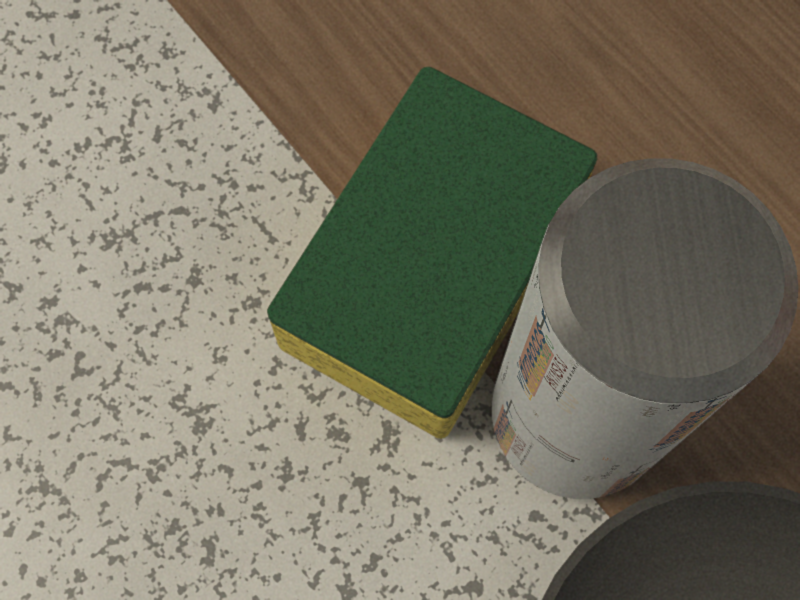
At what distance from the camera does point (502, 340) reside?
0.369m

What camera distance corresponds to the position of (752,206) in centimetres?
24.1

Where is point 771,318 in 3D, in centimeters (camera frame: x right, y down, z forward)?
(7.4, 0.4, 23.4)

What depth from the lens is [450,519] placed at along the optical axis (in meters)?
0.355

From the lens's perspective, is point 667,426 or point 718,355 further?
point 667,426

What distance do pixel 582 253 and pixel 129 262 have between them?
18.9cm

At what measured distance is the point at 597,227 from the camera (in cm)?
24.0

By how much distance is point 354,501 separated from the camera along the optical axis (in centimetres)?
35.6

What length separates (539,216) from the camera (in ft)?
1.136

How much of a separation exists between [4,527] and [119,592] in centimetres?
4.1

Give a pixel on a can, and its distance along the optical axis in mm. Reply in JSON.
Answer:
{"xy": [639, 323], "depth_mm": 233}

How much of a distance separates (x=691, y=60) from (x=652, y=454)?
0.556 feet

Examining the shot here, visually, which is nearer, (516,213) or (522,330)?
(522,330)

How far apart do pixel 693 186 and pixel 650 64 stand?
17.2 cm

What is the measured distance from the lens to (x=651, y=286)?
0.236m

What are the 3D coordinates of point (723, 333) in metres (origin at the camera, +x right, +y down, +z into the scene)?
(0.064, 0.007, 0.233)

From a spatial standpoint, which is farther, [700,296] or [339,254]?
[339,254]

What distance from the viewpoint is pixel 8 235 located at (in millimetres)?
383
